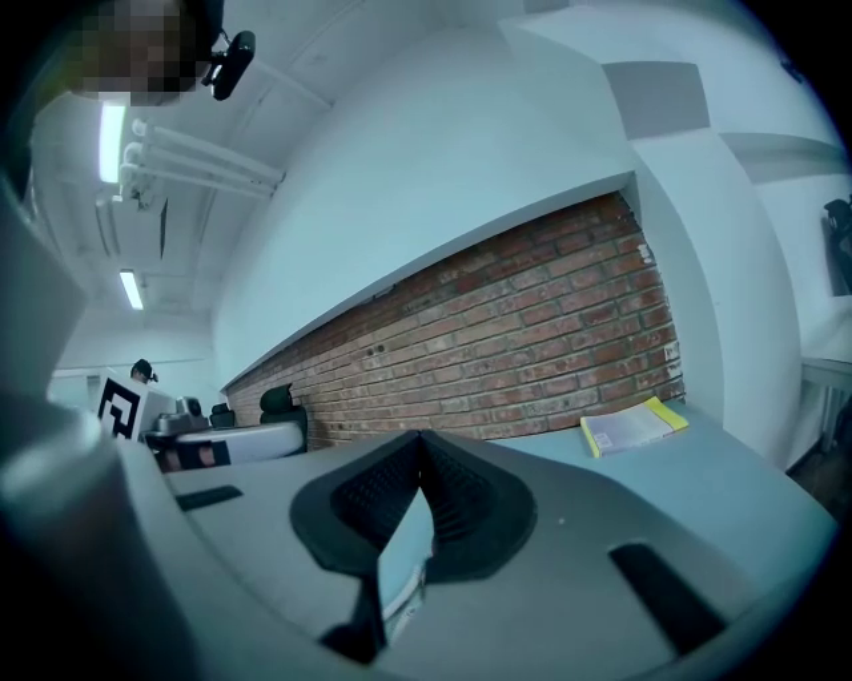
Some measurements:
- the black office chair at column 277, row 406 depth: 107.5 centimetres.
